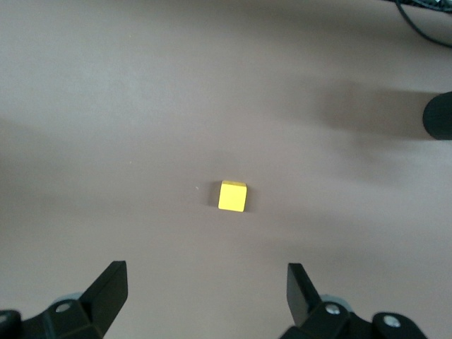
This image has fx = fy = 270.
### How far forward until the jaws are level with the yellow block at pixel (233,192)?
The forward offset of the yellow block at pixel (233,192) from the gripper's fingertips along the gripper's axis is 363 mm.

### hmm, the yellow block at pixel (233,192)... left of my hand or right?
From the hand's current position, the yellow block at pixel (233,192) is to the right.

